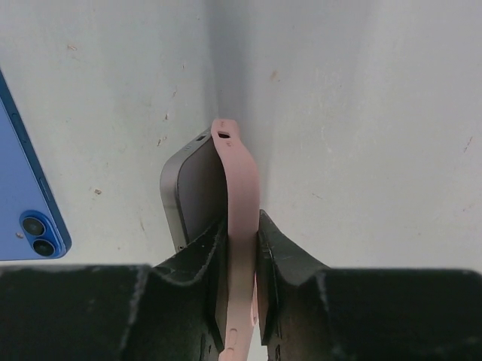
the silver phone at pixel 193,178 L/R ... left
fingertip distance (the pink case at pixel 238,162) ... 1.8 in
